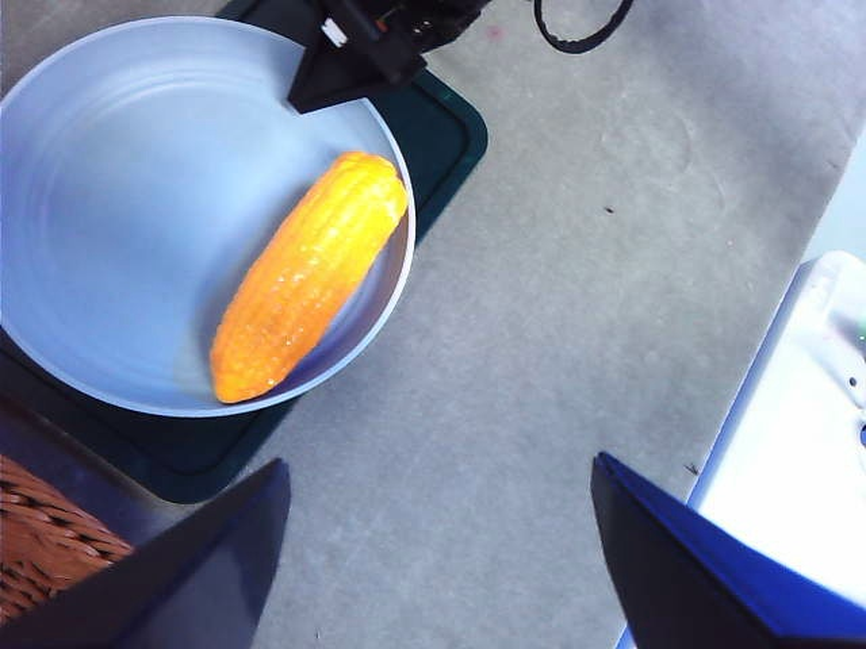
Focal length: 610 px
> The orange-yellow corn — how wide is it in reality? Use inches.
1.8 inches
> If you measured the orange-yellow corn with a tape, what would you get along its longest side? Use inches.
5.6 inches
> What's the distance between the brown wicker basket @ (41, 534) and the blue plate @ (123, 203)? Use inches.
6.4 inches
> What's farther from the viewpoint: the flat black tray or the brown wicker basket?
The flat black tray
